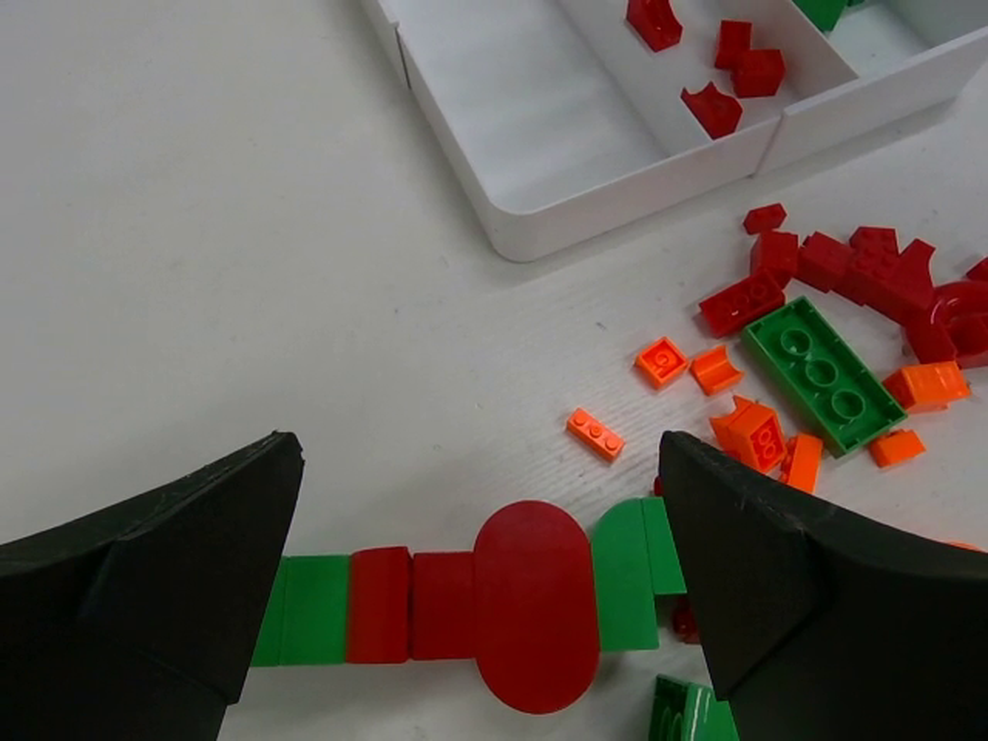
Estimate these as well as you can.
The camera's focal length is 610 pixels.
Looking at this photo, which side of the green brick @ (x=818, y=371) holds the green lego @ (x=664, y=562), left or right?
Answer:
left
In a list sorted by decreasing x-coordinate, would an object exactly at the image centre come after or before the green brick @ (x=818, y=371)?
Answer:
after
Does a leftward nudge carry the red lego @ (x=752, y=297) away from the centre or toward the centre of the image?
Answer:
toward the centre
